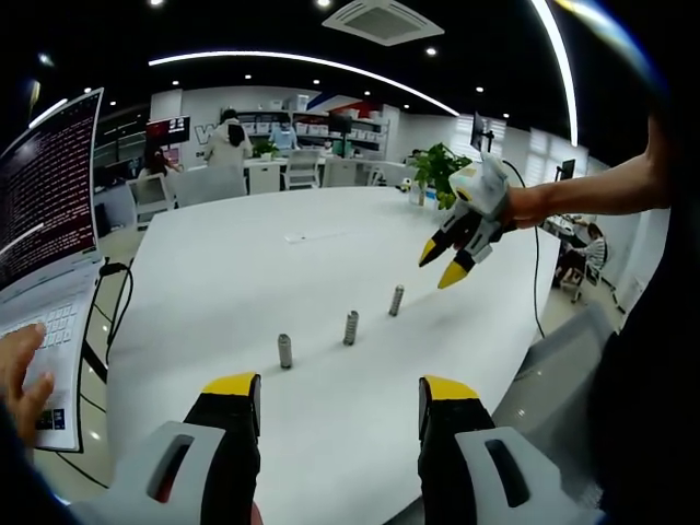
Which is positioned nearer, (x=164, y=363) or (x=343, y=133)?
(x=164, y=363)

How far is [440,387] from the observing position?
9.0cm

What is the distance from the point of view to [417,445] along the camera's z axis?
197mm

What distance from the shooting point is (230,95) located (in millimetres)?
3907

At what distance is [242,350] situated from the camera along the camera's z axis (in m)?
0.293

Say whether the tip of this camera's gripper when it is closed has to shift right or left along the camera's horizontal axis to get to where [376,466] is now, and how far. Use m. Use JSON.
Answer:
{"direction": "right", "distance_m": 0.030}

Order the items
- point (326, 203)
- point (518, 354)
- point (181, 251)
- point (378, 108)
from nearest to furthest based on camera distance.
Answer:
1. point (518, 354)
2. point (181, 251)
3. point (326, 203)
4. point (378, 108)

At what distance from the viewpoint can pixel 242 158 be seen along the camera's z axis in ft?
7.103

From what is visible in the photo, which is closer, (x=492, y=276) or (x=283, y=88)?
(x=492, y=276)

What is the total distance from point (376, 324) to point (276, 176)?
2.919m

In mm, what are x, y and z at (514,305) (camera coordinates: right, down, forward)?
(408, 79, 441)

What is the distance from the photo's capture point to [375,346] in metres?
0.329

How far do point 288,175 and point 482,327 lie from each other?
3.056 meters

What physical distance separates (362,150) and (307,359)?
22.383 feet

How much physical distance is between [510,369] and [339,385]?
0.283 metres

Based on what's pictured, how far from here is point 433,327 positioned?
0.371m

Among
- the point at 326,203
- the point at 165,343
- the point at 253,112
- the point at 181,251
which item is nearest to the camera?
the point at 165,343

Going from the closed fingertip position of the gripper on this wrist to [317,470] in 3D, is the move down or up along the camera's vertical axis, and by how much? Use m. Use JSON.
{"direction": "down", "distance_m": 0.142}

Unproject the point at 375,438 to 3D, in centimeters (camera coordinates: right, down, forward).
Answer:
(3.5, 18.3, 20.7)

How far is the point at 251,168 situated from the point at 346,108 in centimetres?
459.6

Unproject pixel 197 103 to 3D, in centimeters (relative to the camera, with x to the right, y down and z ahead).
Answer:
(-356.3, -411.1, 360.5)

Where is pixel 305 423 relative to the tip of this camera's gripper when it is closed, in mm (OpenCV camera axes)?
(-47, 110, 101)

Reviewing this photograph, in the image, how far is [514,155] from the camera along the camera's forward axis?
3892 mm

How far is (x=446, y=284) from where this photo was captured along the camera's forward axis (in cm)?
32.4

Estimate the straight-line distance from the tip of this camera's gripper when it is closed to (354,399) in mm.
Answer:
165

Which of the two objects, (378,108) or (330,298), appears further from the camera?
(378,108)

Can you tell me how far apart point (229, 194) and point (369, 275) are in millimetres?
1070
